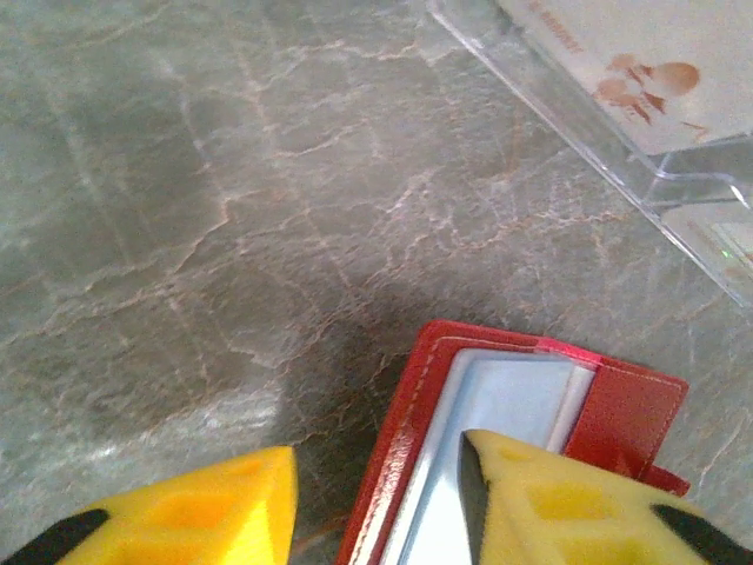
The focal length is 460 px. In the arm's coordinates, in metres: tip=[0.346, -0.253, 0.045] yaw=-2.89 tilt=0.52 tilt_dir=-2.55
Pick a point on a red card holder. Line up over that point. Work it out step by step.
Red card holder: at (631, 405)
Where the gripper would land: (319, 387)
Offset right in the image: about 0.121 m
Offset up in the image: about -0.036 m
Image right, in the arm's axes = (cos(yaw), sin(yaw)) = (cos(-2.89), sin(-2.89)) = (-0.969, -0.249)
Image up, in the arm's axes = (-sin(yaw), cos(yaw)) = (0.249, -0.969)
Move = offset right * image right + offset up * image up = 0.121 * (-0.969, -0.249) + (-0.036) * (0.249, -0.969) = (-0.126, 0.005) m
Target = tip + move = (0.346, -0.253) + (-0.126, 0.005) = (0.220, -0.248) m
Distance to move = sqrt((-0.126)^2 + 0.005^2) = 0.126 m
Lined up to begin with (within 0.02 m)? 0.126 >= 0.02, so no
